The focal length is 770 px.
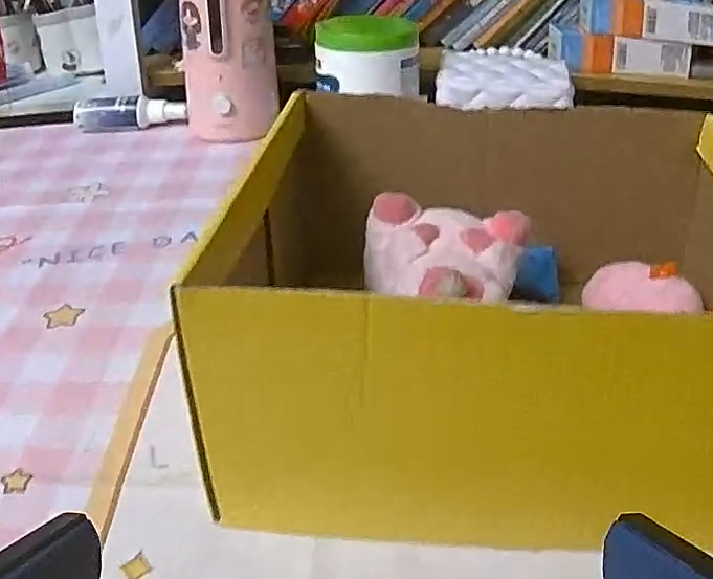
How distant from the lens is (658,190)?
441 mm

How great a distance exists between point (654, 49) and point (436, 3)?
238 mm

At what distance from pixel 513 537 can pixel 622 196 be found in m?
0.231

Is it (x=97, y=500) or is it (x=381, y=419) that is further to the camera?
(x=97, y=500)

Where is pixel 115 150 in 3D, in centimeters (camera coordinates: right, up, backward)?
(-22.7, 13.4, -71.3)

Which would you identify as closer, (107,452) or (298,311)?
(298,311)

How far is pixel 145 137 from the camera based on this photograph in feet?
2.427

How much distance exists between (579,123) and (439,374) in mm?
229

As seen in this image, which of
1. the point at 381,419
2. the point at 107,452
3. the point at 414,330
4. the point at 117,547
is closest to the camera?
the point at 414,330

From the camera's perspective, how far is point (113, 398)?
401 mm

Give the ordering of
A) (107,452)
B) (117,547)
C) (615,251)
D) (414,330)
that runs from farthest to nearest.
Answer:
(615,251) > (107,452) > (117,547) > (414,330)

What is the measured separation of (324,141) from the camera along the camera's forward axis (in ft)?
1.495

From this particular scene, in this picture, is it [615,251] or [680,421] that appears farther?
[615,251]

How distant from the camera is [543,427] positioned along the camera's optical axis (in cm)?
27.2

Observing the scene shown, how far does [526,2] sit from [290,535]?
2.152 feet

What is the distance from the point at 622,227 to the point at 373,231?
0.525ft

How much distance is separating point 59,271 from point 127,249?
5.2cm

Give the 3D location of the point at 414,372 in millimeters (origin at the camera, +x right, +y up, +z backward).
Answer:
(20, -28, -267)

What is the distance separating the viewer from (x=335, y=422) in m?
0.284

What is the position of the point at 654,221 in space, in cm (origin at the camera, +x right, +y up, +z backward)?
(18.0, 4.3, -45.1)

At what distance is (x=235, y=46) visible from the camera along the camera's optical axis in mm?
671

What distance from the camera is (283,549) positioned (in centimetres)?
31.5

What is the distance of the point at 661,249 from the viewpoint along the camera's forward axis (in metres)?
0.459
